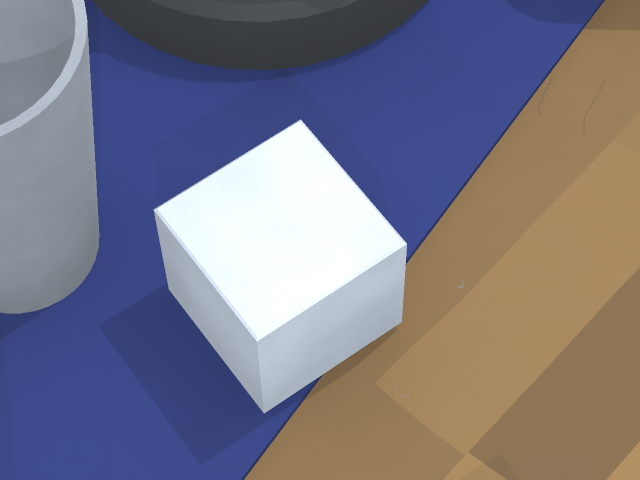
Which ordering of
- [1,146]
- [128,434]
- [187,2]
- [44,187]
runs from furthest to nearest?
[187,2] > [128,434] > [44,187] > [1,146]

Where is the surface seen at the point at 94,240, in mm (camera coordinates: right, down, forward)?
(-69, 0, 533)

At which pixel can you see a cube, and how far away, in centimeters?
(282, 264), 48.4 centimeters

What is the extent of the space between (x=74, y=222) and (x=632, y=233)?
0.177 metres

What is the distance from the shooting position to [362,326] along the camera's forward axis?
51.4 centimetres

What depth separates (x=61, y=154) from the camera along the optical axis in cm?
46.3

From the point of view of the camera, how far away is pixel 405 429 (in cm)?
51.8

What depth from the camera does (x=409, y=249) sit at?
54.4 cm

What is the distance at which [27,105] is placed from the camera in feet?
1.715

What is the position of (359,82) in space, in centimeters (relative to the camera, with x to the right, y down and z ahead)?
(1.3, -5.2, 57.5)

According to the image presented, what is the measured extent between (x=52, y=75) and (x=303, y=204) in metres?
0.082

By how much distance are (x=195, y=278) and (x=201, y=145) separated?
7.9cm

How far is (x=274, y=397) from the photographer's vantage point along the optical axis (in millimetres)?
513

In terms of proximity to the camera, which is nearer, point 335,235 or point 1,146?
point 1,146

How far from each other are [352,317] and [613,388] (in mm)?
85

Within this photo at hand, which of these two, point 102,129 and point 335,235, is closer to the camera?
point 335,235

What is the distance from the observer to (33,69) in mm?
506

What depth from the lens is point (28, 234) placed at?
1.596 ft
